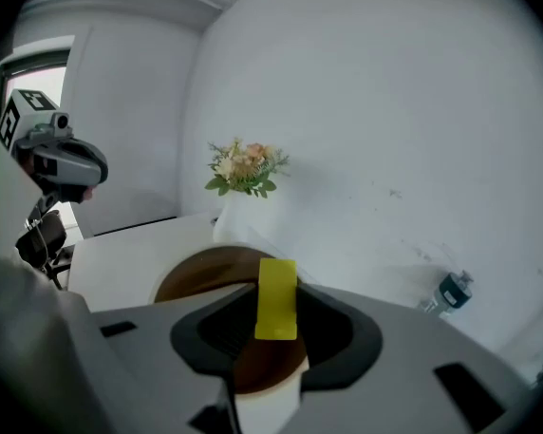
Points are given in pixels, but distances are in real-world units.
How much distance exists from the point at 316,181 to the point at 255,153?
0.164 meters

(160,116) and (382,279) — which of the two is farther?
(160,116)

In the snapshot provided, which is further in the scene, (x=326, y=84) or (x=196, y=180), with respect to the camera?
(x=196, y=180)

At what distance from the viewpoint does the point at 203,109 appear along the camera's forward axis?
2.235 feet

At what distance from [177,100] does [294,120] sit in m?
1.290

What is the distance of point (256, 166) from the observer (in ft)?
0.958

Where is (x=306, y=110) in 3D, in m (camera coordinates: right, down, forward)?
(0.088, -0.275, 0.312)

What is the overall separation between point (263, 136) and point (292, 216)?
0.275 m

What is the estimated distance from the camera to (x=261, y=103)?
0.400 m

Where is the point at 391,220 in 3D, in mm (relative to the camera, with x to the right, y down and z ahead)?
(246, 9, 240)

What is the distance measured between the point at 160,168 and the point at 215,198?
3.011 feet

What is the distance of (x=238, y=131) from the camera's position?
503 millimetres

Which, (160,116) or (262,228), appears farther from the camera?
(160,116)

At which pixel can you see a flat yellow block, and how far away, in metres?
[277, 299], 0.111 metres

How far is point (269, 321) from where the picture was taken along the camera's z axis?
0.340 ft

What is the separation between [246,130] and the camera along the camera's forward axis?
474mm

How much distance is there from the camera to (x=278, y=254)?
473 mm

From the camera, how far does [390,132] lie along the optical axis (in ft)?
0.669
